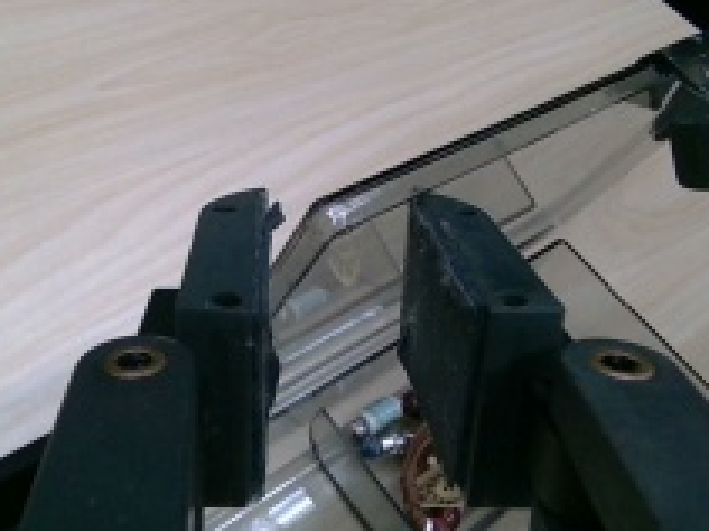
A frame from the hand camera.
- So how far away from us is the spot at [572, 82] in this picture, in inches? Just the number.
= 17.7
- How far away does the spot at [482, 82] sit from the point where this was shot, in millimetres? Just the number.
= 421
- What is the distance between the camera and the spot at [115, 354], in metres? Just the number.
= 0.074
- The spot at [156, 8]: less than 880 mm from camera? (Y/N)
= Y.
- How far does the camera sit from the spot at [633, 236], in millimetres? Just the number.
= 380
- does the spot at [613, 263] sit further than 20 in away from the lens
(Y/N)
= N.
